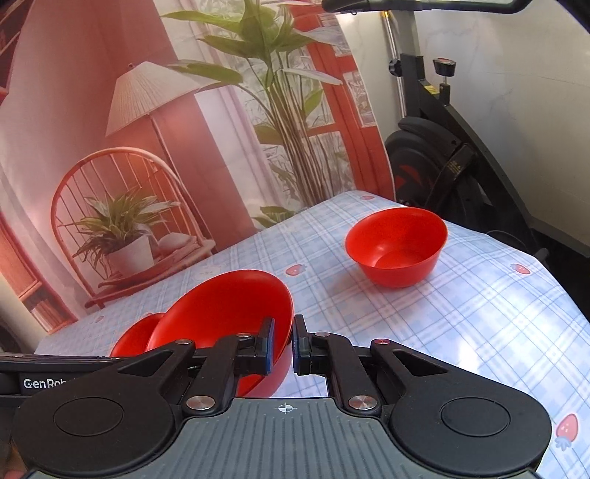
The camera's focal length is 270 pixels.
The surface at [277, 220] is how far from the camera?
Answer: 71.2 cm
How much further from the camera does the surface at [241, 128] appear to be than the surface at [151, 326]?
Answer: 24.8 cm
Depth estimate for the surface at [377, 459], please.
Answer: 3.8 cm
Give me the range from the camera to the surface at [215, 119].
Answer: 55.6 cm
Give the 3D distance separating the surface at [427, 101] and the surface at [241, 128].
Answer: 46.1 cm
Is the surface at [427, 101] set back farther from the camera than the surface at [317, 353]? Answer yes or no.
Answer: yes
